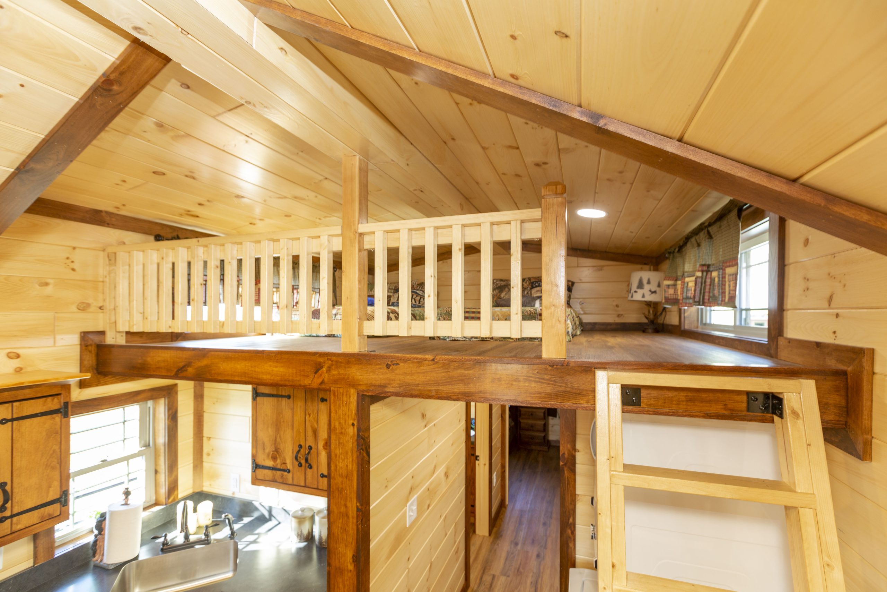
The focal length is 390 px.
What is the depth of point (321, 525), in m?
2.58
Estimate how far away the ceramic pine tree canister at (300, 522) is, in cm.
263.1
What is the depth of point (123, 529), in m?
2.25
